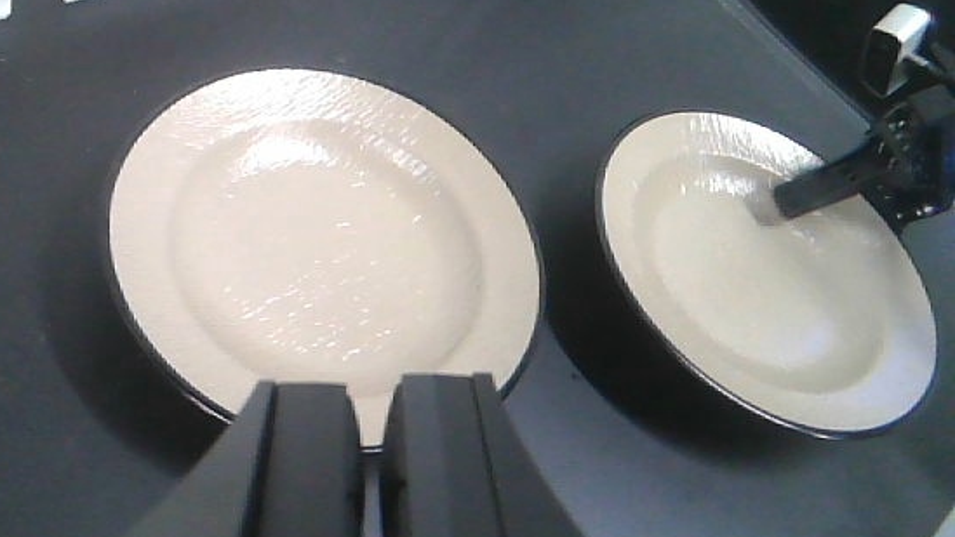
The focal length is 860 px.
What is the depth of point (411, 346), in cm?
41.1
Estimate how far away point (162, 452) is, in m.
0.396
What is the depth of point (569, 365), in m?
0.490
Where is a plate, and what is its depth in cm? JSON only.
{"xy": [312, 232], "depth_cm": 43.8}
